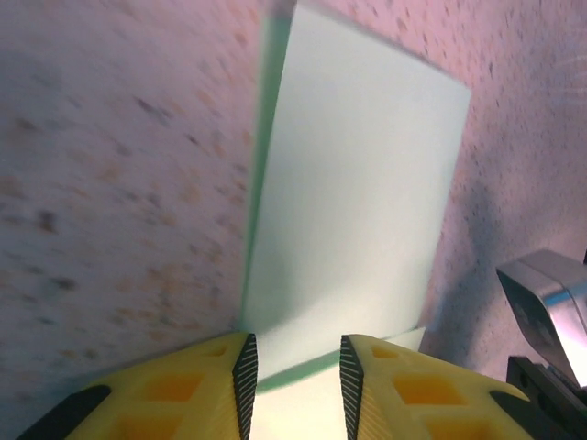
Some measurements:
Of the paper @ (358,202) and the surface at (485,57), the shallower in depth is the paper @ (358,202).
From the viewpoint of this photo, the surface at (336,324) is 11.9 cm away.
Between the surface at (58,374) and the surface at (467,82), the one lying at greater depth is the surface at (467,82).
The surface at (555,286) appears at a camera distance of 12.8 cm.
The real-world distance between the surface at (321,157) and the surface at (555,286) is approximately 10.1 cm.
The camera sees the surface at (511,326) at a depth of 27.6 cm.
